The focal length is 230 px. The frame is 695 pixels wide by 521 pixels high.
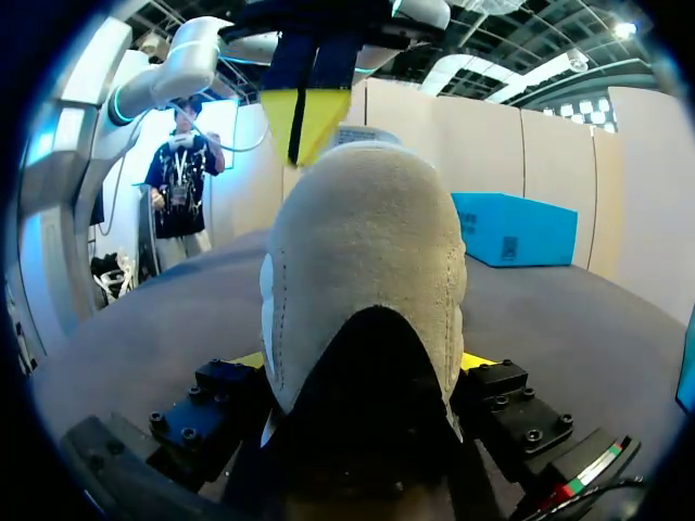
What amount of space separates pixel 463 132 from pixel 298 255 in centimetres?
205.5

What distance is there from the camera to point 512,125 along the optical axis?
1.41 m

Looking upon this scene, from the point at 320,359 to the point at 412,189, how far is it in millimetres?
62

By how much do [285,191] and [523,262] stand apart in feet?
6.35

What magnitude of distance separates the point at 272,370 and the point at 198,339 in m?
0.15

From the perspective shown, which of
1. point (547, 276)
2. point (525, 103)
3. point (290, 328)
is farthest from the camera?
point (525, 103)

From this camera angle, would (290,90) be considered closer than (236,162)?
Yes

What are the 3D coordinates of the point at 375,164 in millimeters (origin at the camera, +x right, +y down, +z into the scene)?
(4, -35, 72)

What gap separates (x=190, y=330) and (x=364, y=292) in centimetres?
20.2

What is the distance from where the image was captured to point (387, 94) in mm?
1404

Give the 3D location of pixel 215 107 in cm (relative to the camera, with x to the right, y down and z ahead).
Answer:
(-123.9, -134.0, 127.1)

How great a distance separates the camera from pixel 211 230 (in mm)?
1656

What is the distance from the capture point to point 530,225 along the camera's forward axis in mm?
367

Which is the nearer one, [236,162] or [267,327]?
[267,327]

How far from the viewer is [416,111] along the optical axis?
1512 mm

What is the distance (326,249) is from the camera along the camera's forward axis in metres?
0.07

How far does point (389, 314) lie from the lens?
65 mm

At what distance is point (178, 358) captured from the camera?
0.13 m

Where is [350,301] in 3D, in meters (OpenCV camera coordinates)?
(-0.004, 0.010, 0.067)

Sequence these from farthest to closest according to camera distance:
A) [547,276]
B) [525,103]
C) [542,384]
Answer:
[525,103] > [547,276] > [542,384]

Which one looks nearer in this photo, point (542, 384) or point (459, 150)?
point (542, 384)

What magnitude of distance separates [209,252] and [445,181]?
1.77 meters

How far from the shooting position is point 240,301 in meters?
0.24
